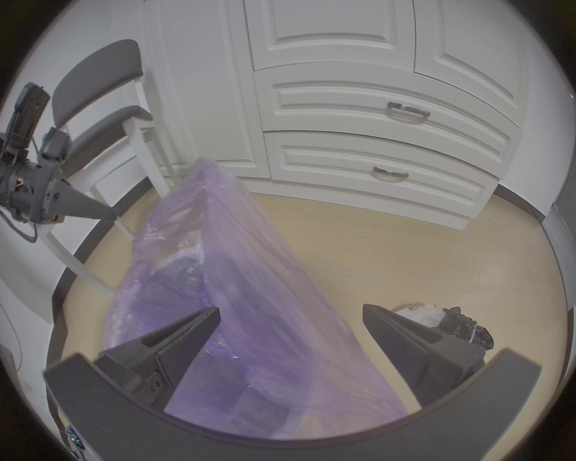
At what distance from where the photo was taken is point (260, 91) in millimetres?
338

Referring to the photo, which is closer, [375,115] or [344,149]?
[375,115]

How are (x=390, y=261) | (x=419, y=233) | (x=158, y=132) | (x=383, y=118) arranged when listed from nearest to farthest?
(x=383, y=118)
(x=390, y=261)
(x=419, y=233)
(x=158, y=132)

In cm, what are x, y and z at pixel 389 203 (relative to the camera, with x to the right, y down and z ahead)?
(35.4, -9.5, 48.3)

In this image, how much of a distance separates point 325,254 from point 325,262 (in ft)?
0.086

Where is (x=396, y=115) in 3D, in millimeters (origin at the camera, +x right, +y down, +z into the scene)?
(264, -283, 277)

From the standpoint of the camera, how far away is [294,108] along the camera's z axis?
0.356 m

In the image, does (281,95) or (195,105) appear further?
(195,105)

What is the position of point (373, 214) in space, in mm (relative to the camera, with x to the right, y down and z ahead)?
(309, -60, 521)

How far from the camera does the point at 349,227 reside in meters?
0.490

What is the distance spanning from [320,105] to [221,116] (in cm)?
32.7

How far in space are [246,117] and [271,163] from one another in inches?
6.87

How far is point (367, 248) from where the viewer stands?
43.3cm

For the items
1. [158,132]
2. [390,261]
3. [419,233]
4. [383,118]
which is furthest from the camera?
[158,132]

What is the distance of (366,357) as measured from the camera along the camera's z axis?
0.250m

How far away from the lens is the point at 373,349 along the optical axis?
258mm

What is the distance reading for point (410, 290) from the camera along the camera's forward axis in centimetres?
33.0

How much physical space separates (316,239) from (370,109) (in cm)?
38.8

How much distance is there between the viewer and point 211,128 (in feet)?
1.540

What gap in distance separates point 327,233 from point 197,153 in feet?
2.075

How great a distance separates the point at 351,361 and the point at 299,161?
552 mm

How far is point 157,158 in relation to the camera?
0.667m
